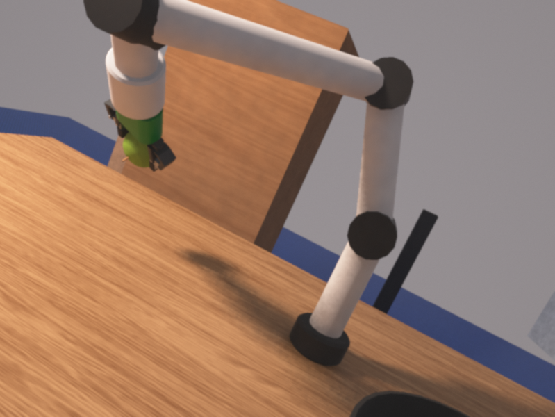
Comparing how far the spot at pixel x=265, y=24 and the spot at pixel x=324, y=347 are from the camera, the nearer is the spot at pixel x=324, y=347.
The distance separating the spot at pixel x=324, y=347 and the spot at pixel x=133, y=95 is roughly 0.383 m.
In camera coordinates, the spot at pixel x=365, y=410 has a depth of 0.321 m.
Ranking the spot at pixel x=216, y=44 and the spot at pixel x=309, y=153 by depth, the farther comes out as the spot at pixel x=309, y=153.
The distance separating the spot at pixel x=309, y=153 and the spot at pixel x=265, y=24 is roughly 0.422 m.
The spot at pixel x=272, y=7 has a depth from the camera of 1.244 m.
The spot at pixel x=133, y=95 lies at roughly 0.488 m from the camera.
